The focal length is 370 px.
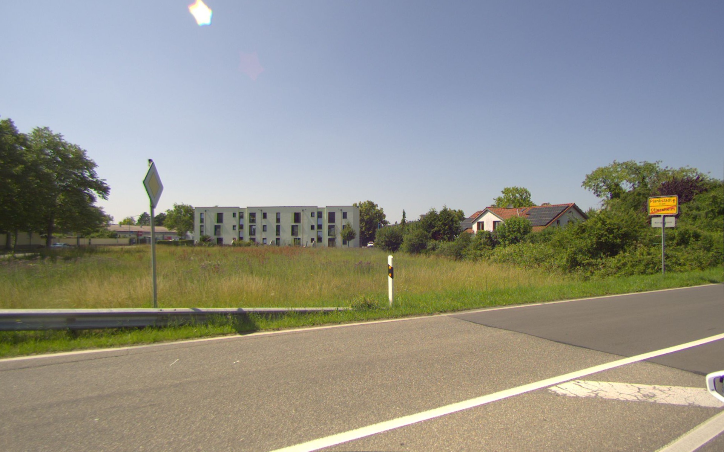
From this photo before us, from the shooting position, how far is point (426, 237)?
49.0 m

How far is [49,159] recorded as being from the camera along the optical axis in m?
44.3

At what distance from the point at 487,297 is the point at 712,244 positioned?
18726 millimetres

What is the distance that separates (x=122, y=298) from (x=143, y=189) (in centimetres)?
617

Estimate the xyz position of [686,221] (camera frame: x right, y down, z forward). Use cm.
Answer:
(1792, -38, 2068)

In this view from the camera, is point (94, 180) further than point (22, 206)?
Yes

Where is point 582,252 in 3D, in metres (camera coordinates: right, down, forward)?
(12.56, 1.31, 21.46)

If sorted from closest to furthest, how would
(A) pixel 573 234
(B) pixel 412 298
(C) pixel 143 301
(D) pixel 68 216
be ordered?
(B) pixel 412 298
(C) pixel 143 301
(A) pixel 573 234
(D) pixel 68 216

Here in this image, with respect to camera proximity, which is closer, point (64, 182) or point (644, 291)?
point (644, 291)

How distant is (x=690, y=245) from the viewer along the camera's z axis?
2011cm

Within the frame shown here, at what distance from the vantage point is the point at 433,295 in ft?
30.9

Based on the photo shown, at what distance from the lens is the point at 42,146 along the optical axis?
147 feet

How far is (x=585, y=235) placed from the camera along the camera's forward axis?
70.1 feet

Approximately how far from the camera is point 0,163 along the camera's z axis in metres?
32.5

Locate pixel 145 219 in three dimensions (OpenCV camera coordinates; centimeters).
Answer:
(-386, -16, 654)

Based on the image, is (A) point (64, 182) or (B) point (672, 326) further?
(A) point (64, 182)

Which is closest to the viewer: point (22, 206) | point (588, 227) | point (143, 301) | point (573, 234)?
point (143, 301)

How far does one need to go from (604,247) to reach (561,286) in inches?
497

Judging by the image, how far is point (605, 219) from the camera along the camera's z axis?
2083cm

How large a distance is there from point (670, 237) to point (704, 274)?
7.71 m

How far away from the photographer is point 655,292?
10.3 meters

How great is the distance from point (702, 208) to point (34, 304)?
111 ft

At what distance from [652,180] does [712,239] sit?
1042 cm
